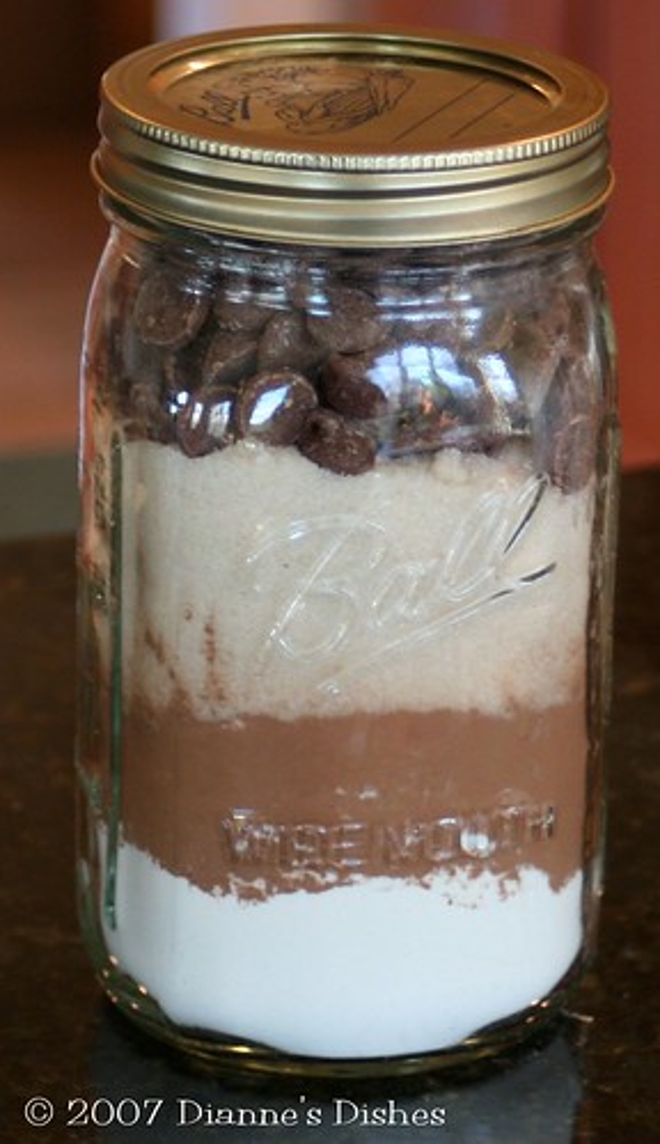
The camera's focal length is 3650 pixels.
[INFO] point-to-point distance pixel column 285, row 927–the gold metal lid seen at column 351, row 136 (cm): 14
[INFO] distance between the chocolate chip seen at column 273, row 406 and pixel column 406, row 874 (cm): 9
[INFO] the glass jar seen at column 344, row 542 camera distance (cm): 64
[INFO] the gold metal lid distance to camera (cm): 64
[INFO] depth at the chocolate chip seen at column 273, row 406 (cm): 63
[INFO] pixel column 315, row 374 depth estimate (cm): 63
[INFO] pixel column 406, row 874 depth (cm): 66
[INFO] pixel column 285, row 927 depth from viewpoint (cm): 66
